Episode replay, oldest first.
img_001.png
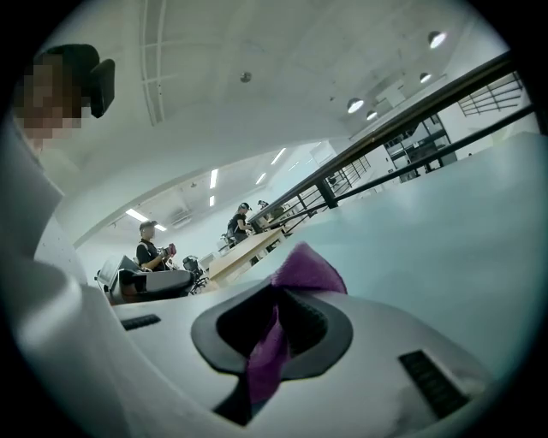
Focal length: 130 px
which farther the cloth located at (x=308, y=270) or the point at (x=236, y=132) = the point at (x=236, y=132)
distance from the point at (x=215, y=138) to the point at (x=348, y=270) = 284 cm
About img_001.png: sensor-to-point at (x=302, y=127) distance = 336 cm
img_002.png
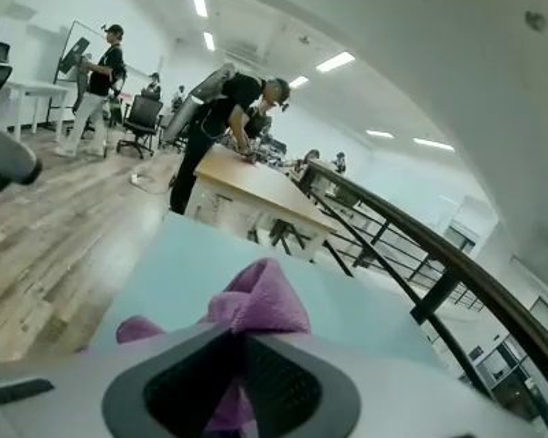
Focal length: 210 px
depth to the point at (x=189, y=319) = 25 cm
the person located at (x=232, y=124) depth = 151 cm
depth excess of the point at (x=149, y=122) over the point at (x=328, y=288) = 251 cm
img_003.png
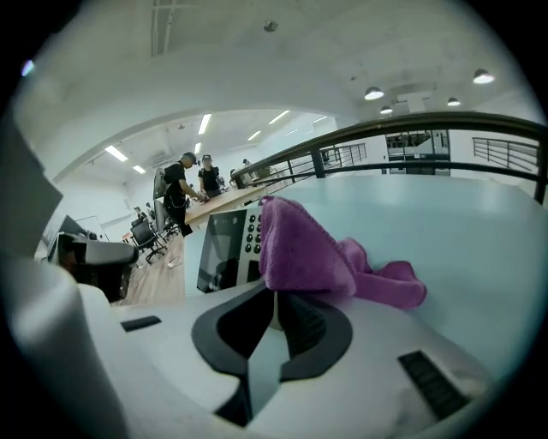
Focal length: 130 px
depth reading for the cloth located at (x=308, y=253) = 10 cm
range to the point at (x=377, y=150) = 507 cm
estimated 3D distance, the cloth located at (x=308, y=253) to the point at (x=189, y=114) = 266 cm
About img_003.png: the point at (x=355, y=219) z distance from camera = 27 cm
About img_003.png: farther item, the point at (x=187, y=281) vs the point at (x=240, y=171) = the point at (x=240, y=171)
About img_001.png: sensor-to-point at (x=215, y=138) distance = 217 cm
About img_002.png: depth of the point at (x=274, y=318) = 10 cm
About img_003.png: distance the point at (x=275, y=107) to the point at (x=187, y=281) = 336 cm
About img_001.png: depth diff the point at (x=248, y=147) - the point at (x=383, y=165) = -257 cm
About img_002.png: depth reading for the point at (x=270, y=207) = 103 cm
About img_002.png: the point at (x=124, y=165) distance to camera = 238 cm
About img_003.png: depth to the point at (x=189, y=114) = 156 cm
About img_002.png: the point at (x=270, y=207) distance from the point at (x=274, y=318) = 94 cm
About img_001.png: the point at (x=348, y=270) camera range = 25 cm
